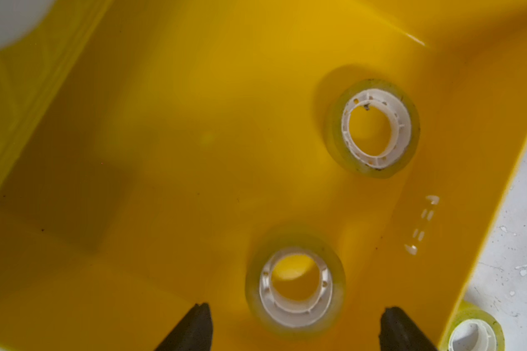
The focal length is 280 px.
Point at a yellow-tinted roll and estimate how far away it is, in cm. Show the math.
Position in the image: (377, 93)
Endpoints: (339, 163), (407, 96)
Size in pixels = √((407 − 339)² + (163 − 96)²) = 95 px
True size ≈ 4.5 cm
Distance from the camera = focal length × true size / size in pixels = 280 × 4.5 / 95 = 13.3 cm
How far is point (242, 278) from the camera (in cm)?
14.5
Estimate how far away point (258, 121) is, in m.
0.146
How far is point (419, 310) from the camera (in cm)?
10.0
